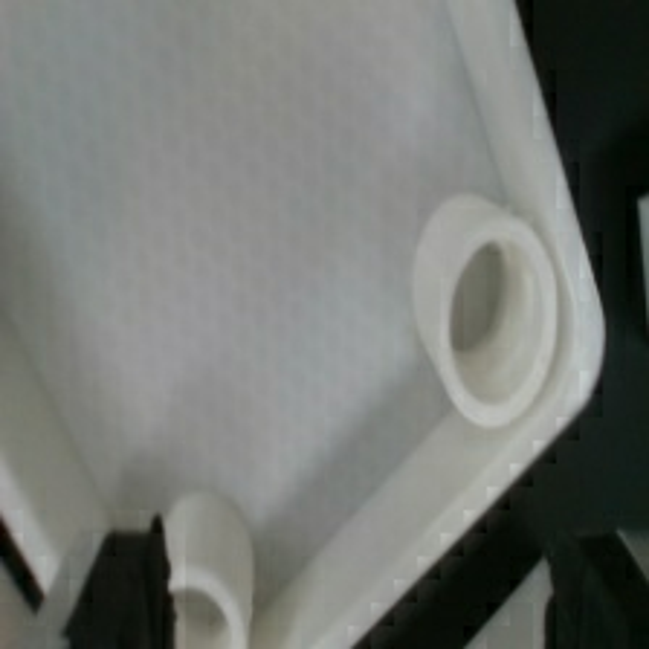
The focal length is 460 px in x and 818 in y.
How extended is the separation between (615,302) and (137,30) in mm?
161

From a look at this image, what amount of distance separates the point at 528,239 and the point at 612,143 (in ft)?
0.163

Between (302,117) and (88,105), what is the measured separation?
0.062m

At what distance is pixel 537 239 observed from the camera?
0.125 meters

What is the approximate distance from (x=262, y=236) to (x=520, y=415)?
0.085m

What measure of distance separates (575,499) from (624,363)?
0.105ft

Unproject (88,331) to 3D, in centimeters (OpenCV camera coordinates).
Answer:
(-7.5, 0.2, 14.3)

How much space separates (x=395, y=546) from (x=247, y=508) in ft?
0.168

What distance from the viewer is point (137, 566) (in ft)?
0.244

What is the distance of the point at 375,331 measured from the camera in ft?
0.494

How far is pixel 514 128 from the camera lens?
13.4 centimetres

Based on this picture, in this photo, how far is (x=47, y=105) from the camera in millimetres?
133

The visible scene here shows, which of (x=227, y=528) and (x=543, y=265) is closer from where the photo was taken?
(x=543, y=265)

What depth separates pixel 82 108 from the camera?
0.134m

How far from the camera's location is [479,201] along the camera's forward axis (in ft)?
0.445

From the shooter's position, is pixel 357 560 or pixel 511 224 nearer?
pixel 511 224

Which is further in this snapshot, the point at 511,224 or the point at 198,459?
the point at 198,459

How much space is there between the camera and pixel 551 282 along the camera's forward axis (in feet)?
0.419

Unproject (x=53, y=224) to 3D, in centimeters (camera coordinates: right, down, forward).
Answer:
(-8.3, -1.6, 13.8)

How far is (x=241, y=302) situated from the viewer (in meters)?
0.146

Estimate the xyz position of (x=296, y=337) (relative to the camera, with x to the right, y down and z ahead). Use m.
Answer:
(-0.010, 0.003, 0.149)
